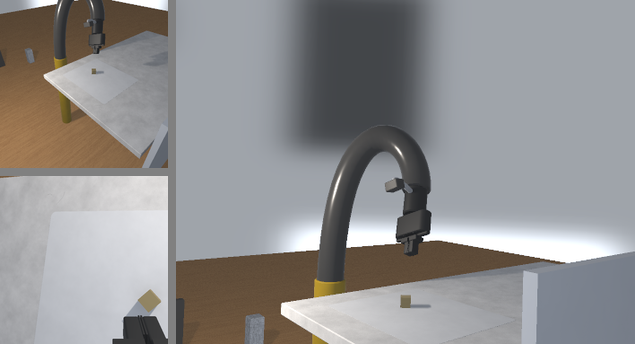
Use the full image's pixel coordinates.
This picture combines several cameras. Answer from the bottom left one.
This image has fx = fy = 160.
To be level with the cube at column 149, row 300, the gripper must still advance 9 cm.
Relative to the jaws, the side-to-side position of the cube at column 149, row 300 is 4 cm right.
